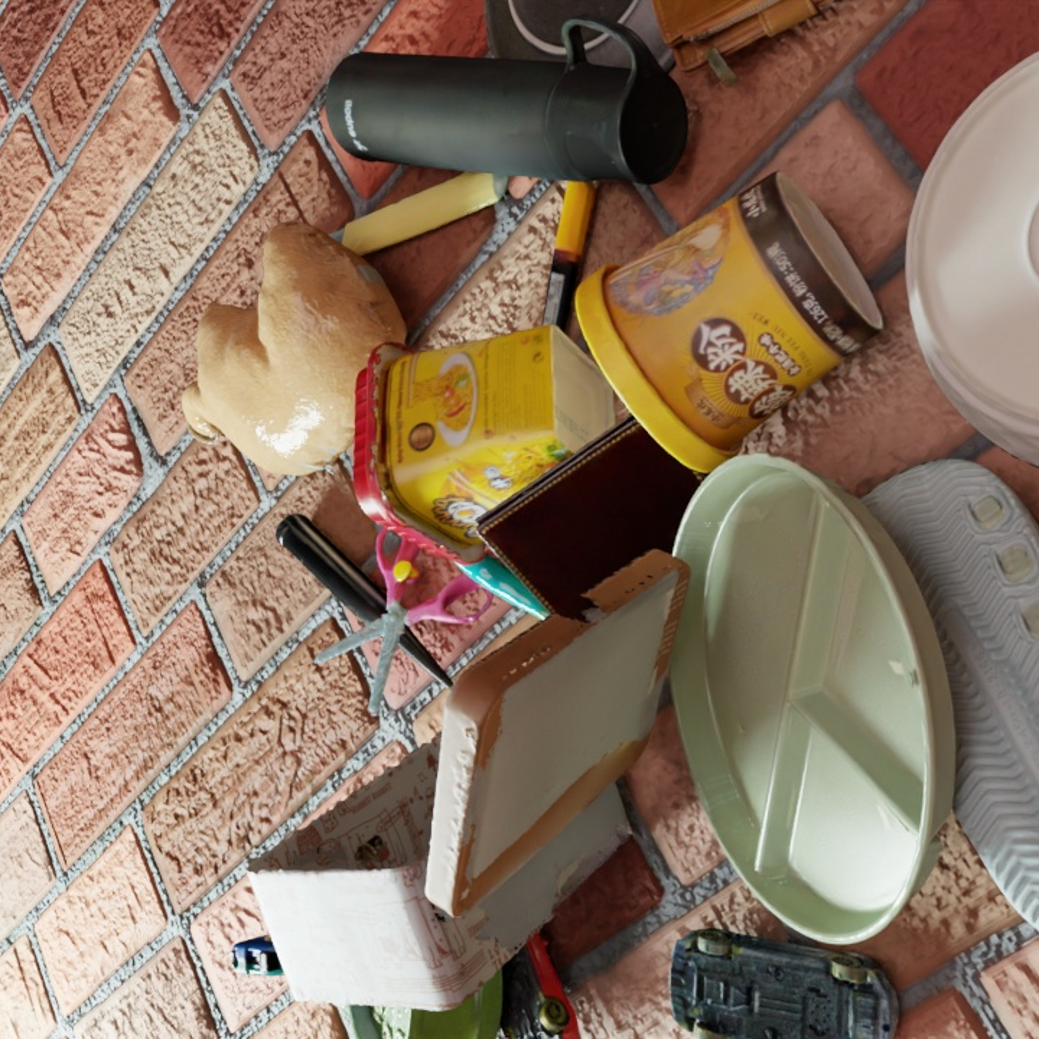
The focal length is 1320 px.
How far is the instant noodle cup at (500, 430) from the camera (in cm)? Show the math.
Edge pixels: (354, 423), (616, 423)
Actual size: about 14.8 cm
Size in the image = 616 - 354 = 262 px
Distance = focal length * actual size / size in the image = 1320 * 14.8 / 262 = 74.6 cm
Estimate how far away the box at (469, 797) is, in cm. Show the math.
Edge pixels: (272, 948), (690, 571)
Actual size: about 28.9 cm
Size in the image = sqrt((690 - 272)^2 + (948 - 571)^2) = 563 px
Distance = focal length * actual size / size in the image = 1320 * 28.9 / 563 = 67.8 cm
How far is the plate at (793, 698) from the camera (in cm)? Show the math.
Edge pixels: (762, 454), (861, 943)
Actual size: about 23.6 cm
Size in the image = sqrt((861 - 762)^2 + (943 - 454)^2) = 499 px
Distance = focal length * actual size / size in the image = 1320 * 23.6 / 499 = 62.4 cm
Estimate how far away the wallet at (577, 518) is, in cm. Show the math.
Edge pixels: (516, 576), (675, 460)
Actual size: about 10.6 cm
Size in the image = sqrt((675 - 516)^2 + (576 - 460)^2) = 197 px
Distance = focal length * actual size / size in the image = 1320 * 10.6 / 197 = 71.0 cm
